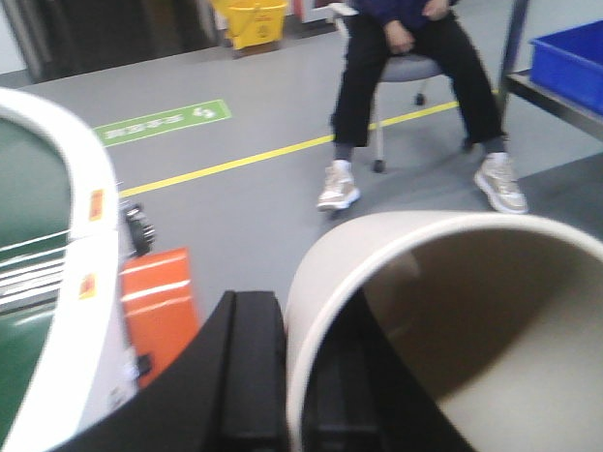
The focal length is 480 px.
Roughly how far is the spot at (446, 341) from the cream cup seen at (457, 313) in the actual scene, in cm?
1.0cm
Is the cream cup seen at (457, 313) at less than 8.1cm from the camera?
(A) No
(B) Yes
(A) No
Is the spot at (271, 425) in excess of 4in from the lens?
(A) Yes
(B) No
(B) No
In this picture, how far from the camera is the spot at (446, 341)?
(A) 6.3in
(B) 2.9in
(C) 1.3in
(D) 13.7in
(A) 6.3in
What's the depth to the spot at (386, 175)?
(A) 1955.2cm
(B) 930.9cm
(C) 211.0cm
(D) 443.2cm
(C) 211.0cm
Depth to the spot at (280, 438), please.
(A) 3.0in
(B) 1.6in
(A) 3.0in
